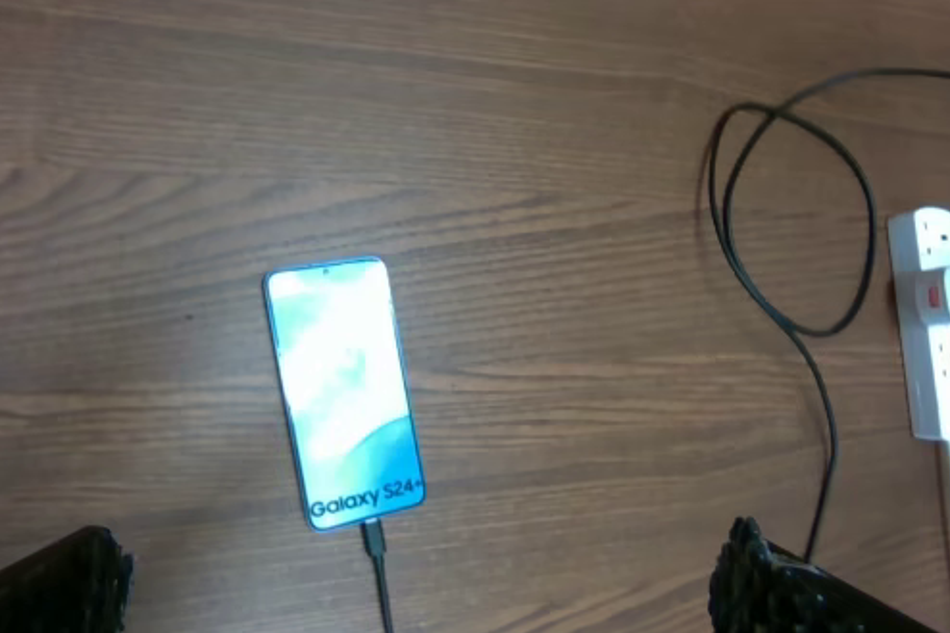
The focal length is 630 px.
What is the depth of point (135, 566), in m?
0.342
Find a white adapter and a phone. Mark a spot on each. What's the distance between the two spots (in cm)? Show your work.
White adapter: at (947, 285), depth ≈ 51.5 cm
Phone: at (331, 299), depth ≈ 38.0 cm
Offset in the image plane ≈ 49.1 cm
Depth offset = 51.5 − 38.0 = 13.5 cm
Total distance = √(offset in the image plane² + depth offset²) = √(49.1² + 13.5²) = 50.9 cm
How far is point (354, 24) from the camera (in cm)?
40.9
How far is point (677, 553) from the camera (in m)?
0.465
